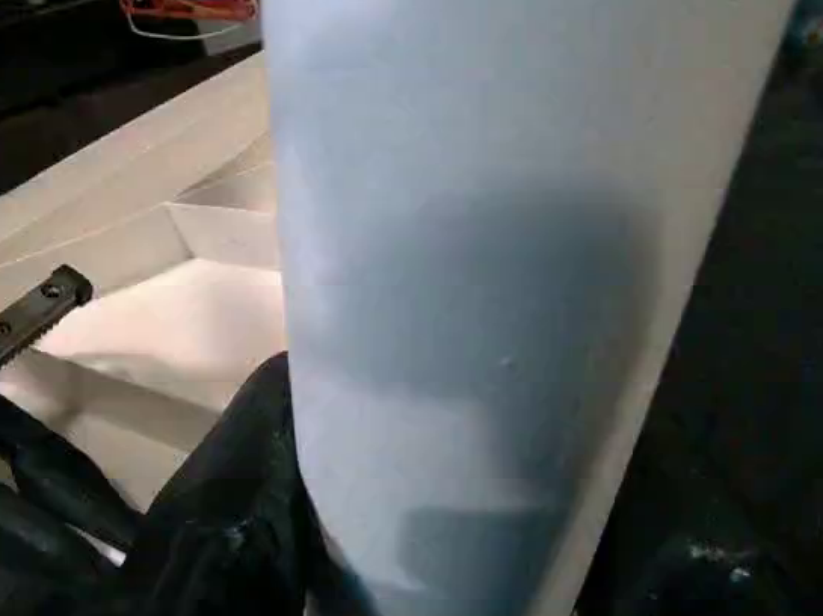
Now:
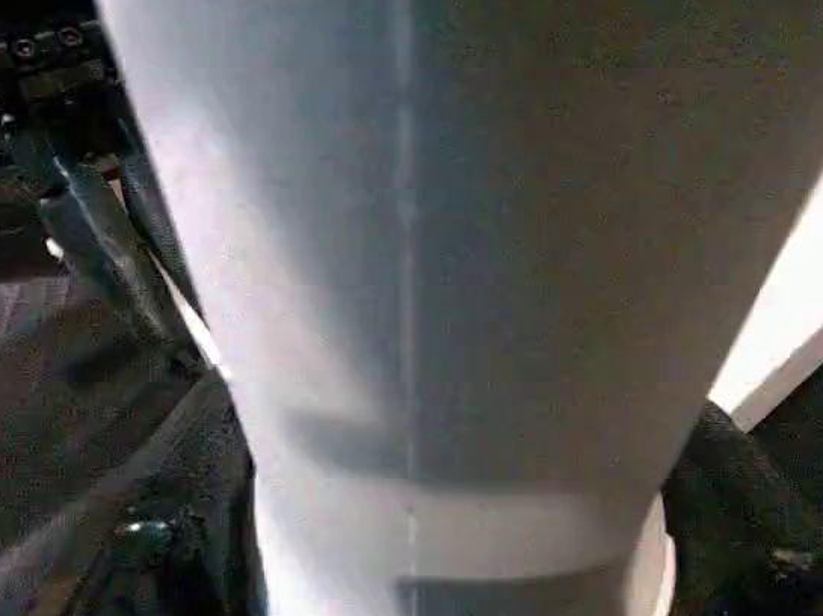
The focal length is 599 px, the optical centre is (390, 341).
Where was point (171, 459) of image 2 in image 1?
on the gripper
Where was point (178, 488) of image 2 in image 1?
on the gripper
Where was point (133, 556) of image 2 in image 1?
on the gripper
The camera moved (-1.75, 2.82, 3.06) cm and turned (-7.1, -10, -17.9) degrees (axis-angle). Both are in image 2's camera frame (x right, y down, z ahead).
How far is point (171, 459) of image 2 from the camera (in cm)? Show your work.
Match in image 1: it moves with the camera, so can't triangulate
Depth ≈ 7.0 cm
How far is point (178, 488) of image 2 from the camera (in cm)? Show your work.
Match in image 1: it moves with the camera, so can't triangulate
Depth ≈ 6.6 cm
